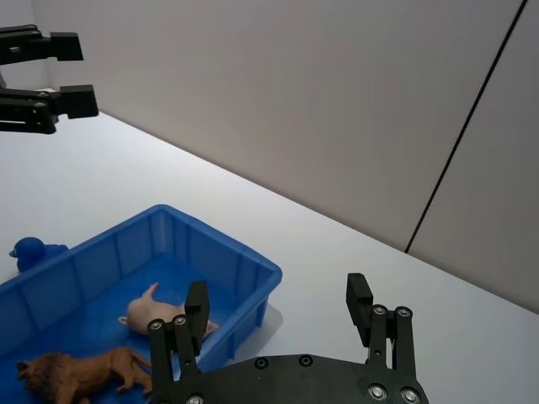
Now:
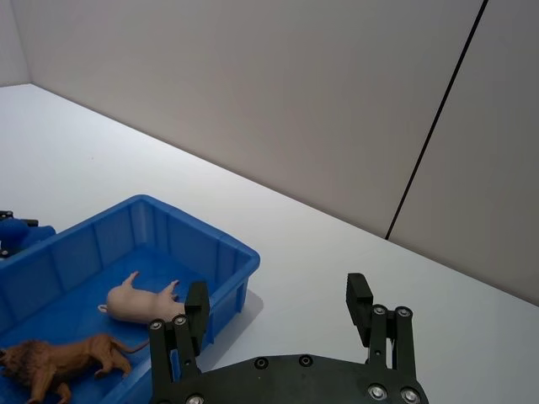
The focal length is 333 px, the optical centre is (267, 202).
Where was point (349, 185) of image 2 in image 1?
[369, 197]
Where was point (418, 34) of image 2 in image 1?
[446, 46]
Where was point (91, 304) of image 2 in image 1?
[111, 315]
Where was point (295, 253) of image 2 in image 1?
[313, 266]
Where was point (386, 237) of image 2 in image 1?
[406, 251]
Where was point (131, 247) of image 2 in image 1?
[150, 257]
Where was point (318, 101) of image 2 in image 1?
[339, 112]
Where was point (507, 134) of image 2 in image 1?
[538, 149]
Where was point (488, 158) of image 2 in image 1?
[516, 174]
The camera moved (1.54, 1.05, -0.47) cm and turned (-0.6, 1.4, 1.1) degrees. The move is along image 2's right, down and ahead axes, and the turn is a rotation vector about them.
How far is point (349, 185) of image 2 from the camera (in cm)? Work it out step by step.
Match in image 1: (369, 197)
Lens distortion: small
With the camera's turn undone = (369, 197) rotated by (0.6, -1.4, -1.1) degrees = (360, 192)
Disparity in x = 360 - 349 = 11 px
Pixels from centre = 360 - 267 = 93 px
Depth = (focal length * move right - pixels from centre * move ahead) / disparity = (333 * 1.54 - 93 * (-0.47)) / 11 = (512.82 - (-43.71)) / 11 = 556.53 / 11 = 50.6 cm
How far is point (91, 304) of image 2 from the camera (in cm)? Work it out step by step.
Match in image 1: (111, 315)
Lens distortion: small
With the camera's turn undone = (111, 315) rotated by (0.6, -1.4, -1.1) degrees = (104, 316)
Disparity in x = 104 - 91 = 13 px
Pixels from centre = 104 - 267 = -163 px
Depth = (focal length * move right - pixels from centre * move ahead) / disparity = (333 * 1.54 - (-163) * (-0.47)) / 13 = (512.82 - 76.61) / 13 = 436.21 / 13 = 33.6 cm
